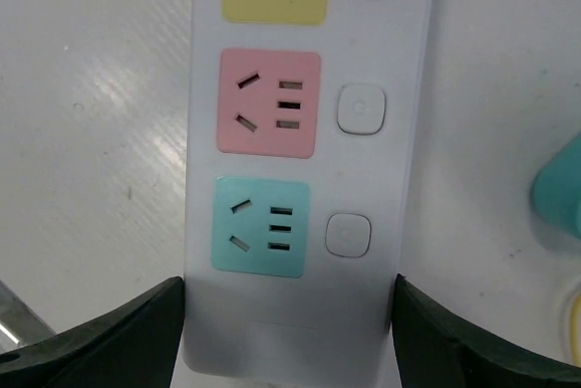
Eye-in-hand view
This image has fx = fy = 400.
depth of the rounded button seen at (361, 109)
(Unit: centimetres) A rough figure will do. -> 12 centimetres
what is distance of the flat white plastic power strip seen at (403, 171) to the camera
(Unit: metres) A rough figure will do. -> 0.13 metres
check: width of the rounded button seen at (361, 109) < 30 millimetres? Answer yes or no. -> yes
